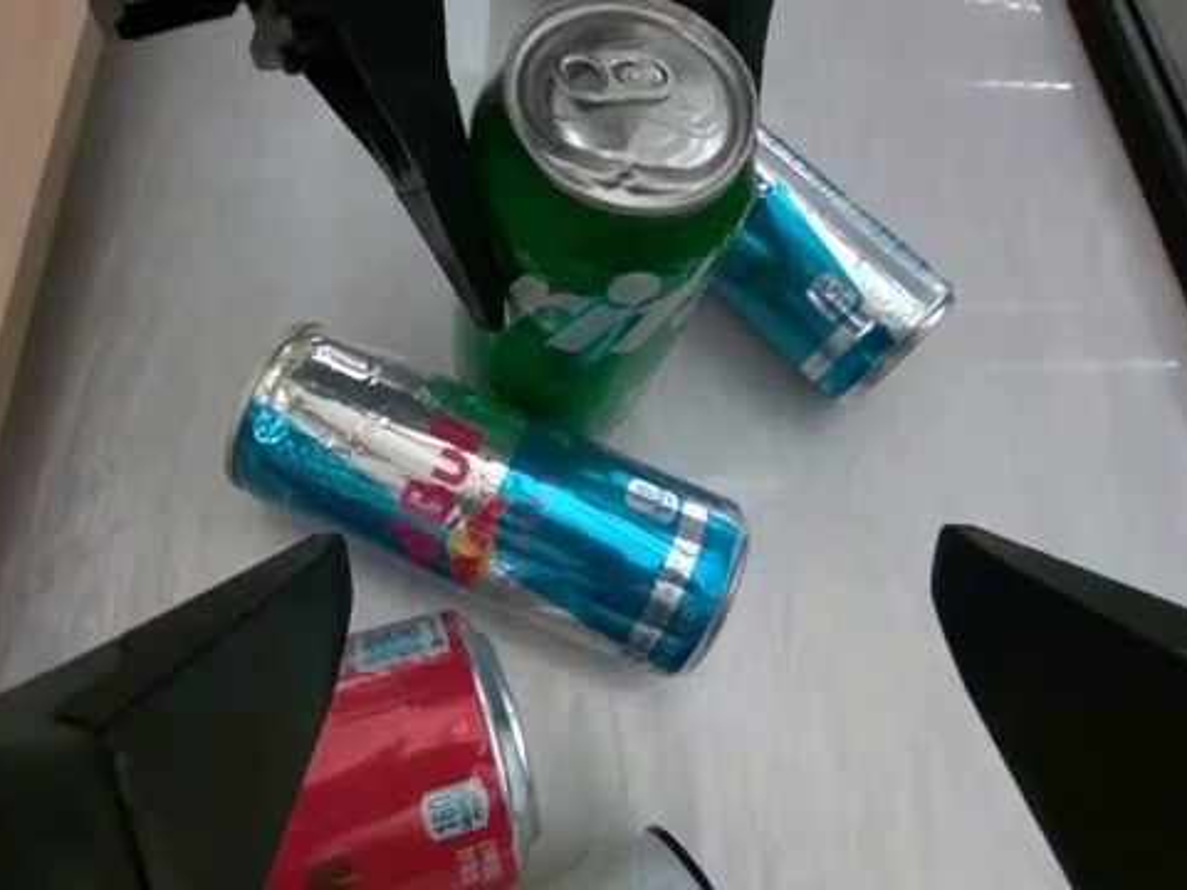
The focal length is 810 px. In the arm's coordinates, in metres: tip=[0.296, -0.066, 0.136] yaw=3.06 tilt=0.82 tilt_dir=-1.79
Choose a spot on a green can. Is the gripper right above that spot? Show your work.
Green can: pixel (607, 223)
Where the gripper would land: (533, 717)
Offset right in the image ≈ 0.002 m
Offset up in the image ≈ 0.079 m
Image right, in the arm's axes = (cos(yaw), sin(yaw)) = (cos(3.06), sin(3.06)) = (-0.997, 0.082)
Image up, in the arm's axes = (-sin(yaw), cos(yaw)) = (-0.082, -0.997)
Move = offset right × image right + offset up × image up = 0.002 × (-0.997, 0.082) + 0.079 × (-0.082, -0.997) = (-0.008, -0.079) m
Goal = tip + move = (0.296, -0.066) + (-0.008, -0.079) = (0.288, -0.145) m
Length of the move = √((-0.008)² + (-0.079)²) = 0.079 m
Lined up (within 0.02 m)? 0.079 ≥ 0.02, so no
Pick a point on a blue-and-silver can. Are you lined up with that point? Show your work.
Blue-and-silver can: pixel (495, 532)
Where the gripper would land: (533, 717)
Offset right in the image ≈ -0.015 m
Offset up in the image ≈ 0.038 m
Image right, in the arm's axes = (cos(yaw), sin(yaw)) = (cos(3.06), sin(3.06)) = (-0.997, 0.082)
Image up, in the arm's axes = (-sin(yaw), cos(yaw)) = (-0.082, -0.997)
Move = offset right × image right + offset up × image up = -0.015 × (-0.997, 0.082) + 0.038 × (-0.082, -0.997) = (0.012, -0.039) m
Goal = tip + move = (0.296, -0.066) + (0.012, -0.039) = (0.308, -0.105) m
Length of the move = √(0.012² + (-0.039)²) = 0.041 m
Lined up (within 0.02 m)? 0.041 ≥ 0.02, so no
